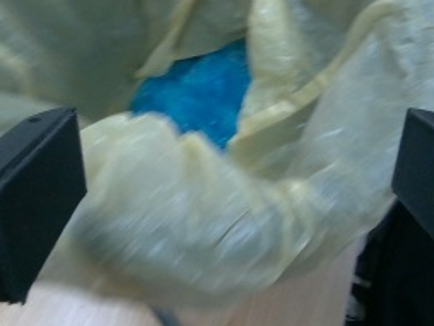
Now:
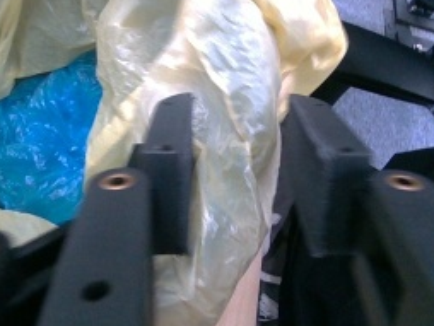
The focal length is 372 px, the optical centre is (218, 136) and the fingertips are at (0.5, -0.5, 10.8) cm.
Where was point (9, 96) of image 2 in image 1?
[165, 74]
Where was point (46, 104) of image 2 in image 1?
[196, 83]
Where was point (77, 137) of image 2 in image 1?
[219, 112]
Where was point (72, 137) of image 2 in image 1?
[215, 112]
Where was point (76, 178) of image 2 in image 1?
[215, 146]
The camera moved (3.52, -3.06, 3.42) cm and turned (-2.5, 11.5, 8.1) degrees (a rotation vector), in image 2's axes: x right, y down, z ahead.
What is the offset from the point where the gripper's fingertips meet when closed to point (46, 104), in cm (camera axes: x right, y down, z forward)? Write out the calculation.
Match in image 1: (196, 83)
Lens distortion: small
With the camera's turn undone = (196, 83) rotated by (2.5, -11.5, -8.1) degrees = (110, 73)
Shift in x = 110 - 46 = 64 px
Pixels from centre = 110 - 218 = -108 px
Depth = (focal length · move right - pixels from centre · move ahead) / shift = (372 · 3.52 - (-108) · 3.42) / 64 = (1309.44 - (-369.36)) / 64 = 1678.8 / 64 = 26.2 cm
Right of the camera = (x - centre x) · depth / focal length = (46 - 218) · 26.2 / 372 = -12.1 cm
Down from the camera = (y - centre y) · depth / focal length = (104 - 136) · 26.2 / 372 = -2.3 cm
Offset = (right, down, depth) - fingertips = (-12.1, -2.3, 26.2) - (0.5, -0.5, 10.8) = (-12.6, -1.8, 15.4) cm
Is that point where the fingertips would close? no
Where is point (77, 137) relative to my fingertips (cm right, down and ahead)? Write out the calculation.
Match in image 1: (219, 112)
Lens distortion: small
With the camera's turn undone = (219, 112) rotated by (2.5, -11.5, -8.1) degrees = (139, 100)
Shift in x = 139 - 77 = 62 px
Pixels from centre = 139 - 218 = -79 px
Depth = (focal length · move right - pixels from centre · move ahead) / shift = (372 · 3.52 - (-79) · 3.42) / 62 = (1309.44 - (-270.18)) / 62 = 1579.62 / 62 = 25.5 cm
Right of the camera = (x - centre x) · depth / focal length = (77 - 218) · 25.5 / 372 = -9.7 cm
Down from the camera = (y - centre y) · depth / focal length = (137 - 136) · 25.5 / 372 = 0.1 cm
Offset = (right, down, depth) - fingertips = (-9.7, 0.1, 25.5) - (0.5, -0.5, 10.8) = (-10.2, 0.6, 14.7) cm
Is that point where the fingertips would close? no
